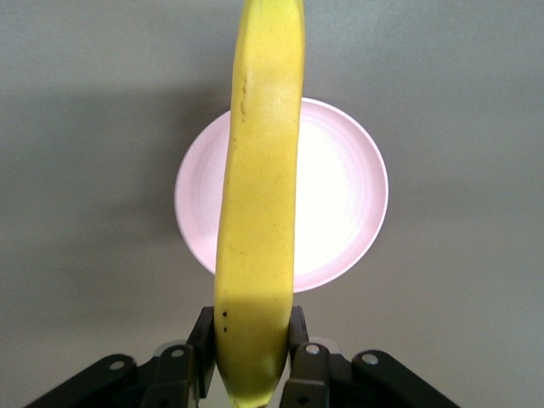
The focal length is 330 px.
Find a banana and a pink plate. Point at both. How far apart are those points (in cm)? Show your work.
Banana: pixel (256, 241), depth ≈ 13.4 cm
Pink plate: pixel (341, 167), depth ≈ 30.7 cm
Offset across the image ≈ 8.6 cm
Depth offset = 30.7 − 13.4 = 17.3 cm
Straight-line distance = √(offset across the image² + depth offset²) = √(8.6² + 17.3²) = 19.3 cm
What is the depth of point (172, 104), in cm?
28.4
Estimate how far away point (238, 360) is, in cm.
13.0
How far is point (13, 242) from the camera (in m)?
0.327
